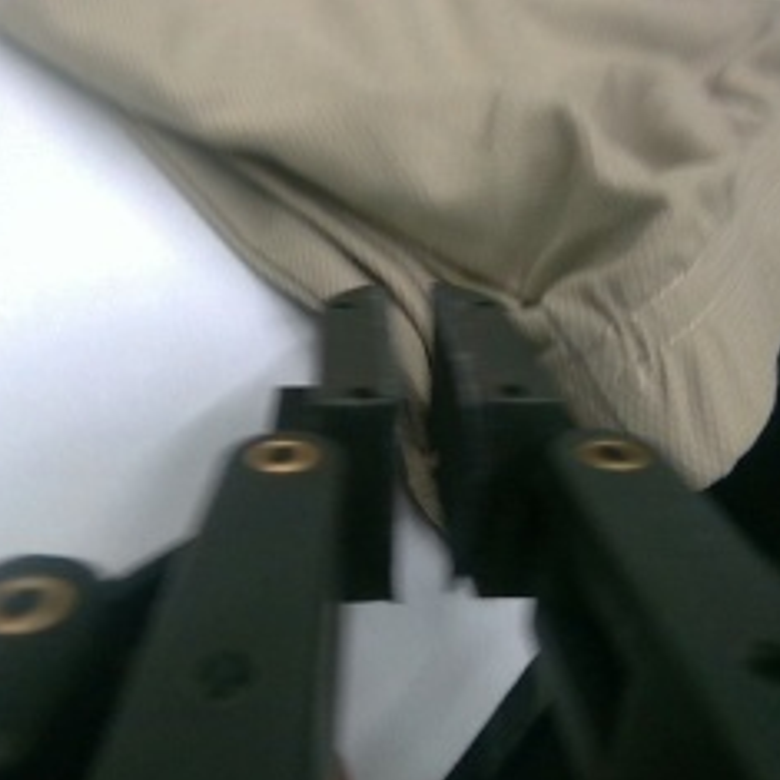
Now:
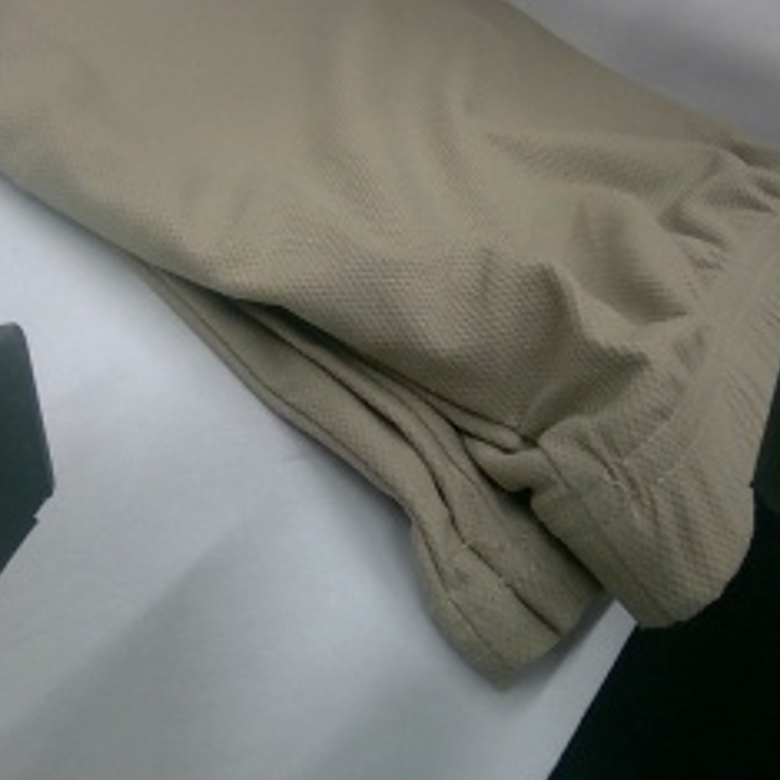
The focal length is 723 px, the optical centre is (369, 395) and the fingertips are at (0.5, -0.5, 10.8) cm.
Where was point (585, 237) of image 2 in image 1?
[612, 95]
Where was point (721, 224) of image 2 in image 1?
[769, 86]
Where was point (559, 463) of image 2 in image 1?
[560, 320]
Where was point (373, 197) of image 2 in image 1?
[376, 44]
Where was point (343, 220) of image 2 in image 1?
[340, 62]
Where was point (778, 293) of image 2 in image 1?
out of view
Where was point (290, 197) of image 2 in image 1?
[284, 40]
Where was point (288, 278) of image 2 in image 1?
[274, 118]
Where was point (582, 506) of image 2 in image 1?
[583, 367]
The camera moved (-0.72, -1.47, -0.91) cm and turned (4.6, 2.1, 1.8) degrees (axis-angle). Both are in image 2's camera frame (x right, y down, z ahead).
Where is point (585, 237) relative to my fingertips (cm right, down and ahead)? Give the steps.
Same point in image 1: (612, 95)
Lens distortion: small
Corrected for the turn = (612, 95) rotated by (-4.6, -2.1, -1.8) degrees = (568, 157)
Disparity in y = 157 - 237 = -80 px
Pixels from centre = 157 - 395 = -238 px
Depth = (focal length · move down - pixels from centre · move ahead) / disparity = (723 · (-1.47) - (-238) · (-0.91)) / (-80) = (-1062.81 - 216.58) / (-80) = -1279.39 / (-80) = 16.0 cm
Right of the camera = (x - centre x) · depth / focal length = (585 - 369) · 16.0 / 723 = 4.8 cm
Down from the camera = (y - centre y) · depth / focal length = (237 - 395) · 16.0 / 723 = -3.5 cm
From the fingertips = (right, down, depth) - fingertips = (4.8, -3.5, 16.0) - (0.5, -0.5, 10.8) = (4.3, -3.0, 5.2) cm
Is that point where the fingertips would close? no
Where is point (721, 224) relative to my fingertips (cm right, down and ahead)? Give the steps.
Same point in image 1: (769, 86)
Lens distortion: small
Corrected for the turn = (769, 86) rotated by (-4.6, -2.1, -1.8) degrees = (715, 146)
Disparity in y = 146 - 224 = -78 px
Pixels from centre = 146 - 395 = -249 px
Depth = (focal length · move down - pixels from centre · move ahead) / disparity = (723 · (-1.47) - (-249) · (-0.91)) / (-78) = (-1062.81 - 226.59) / (-78) = -1289.4 / (-78) = 16.5 cm
Right of the camera = (x - centre x) · depth / focal length = (721 - 369) · 16.5 / 723 = 8.0 cm
Down from the camera = (y - centre y) · depth / focal length = (224 - 395) · 16.5 / 723 = -3.9 cm
From the fingertips = (right, down, depth) - fingertips = (8.0, -3.9, 16.5) - (0.5, -0.5, 10.8) = (7.5, -3.4, 5.7) cm
Is that point where the fingertips would close? no
